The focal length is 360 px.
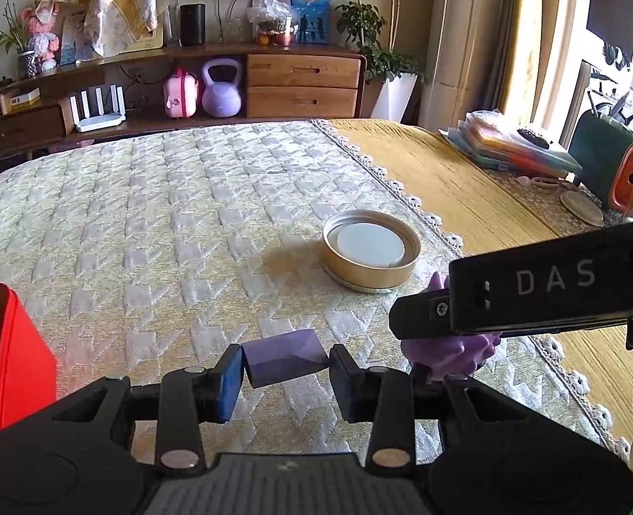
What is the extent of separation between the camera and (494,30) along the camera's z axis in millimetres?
1304

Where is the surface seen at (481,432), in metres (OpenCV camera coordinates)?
(0.035, 0.036, 0.063)

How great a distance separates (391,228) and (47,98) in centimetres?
171.9

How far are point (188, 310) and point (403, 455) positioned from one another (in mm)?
194

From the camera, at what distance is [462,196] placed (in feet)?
1.315

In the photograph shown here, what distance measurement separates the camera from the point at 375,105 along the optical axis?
1.584 m

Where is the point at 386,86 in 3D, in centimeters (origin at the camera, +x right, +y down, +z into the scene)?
(33.3, -78.3, 150.6)

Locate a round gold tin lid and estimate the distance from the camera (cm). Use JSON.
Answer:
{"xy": [369, 259], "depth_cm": 25.7}

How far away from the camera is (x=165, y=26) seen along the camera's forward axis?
52.35 inches

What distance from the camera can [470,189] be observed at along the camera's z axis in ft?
1.372

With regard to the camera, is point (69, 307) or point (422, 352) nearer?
point (422, 352)

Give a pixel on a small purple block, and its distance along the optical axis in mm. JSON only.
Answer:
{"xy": [283, 363], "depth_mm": 137}

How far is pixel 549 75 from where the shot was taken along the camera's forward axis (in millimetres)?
1275

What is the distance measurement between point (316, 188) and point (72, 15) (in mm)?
1763

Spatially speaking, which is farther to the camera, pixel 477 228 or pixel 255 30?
pixel 255 30

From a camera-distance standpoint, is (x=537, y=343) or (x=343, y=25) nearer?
(x=537, y=343)

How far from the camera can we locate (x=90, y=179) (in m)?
0.350

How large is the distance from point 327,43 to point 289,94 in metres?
0.445

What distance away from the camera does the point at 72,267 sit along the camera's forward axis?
243 millimetres

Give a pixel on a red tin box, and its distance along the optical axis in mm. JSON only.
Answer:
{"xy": [17, 345], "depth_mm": 127}
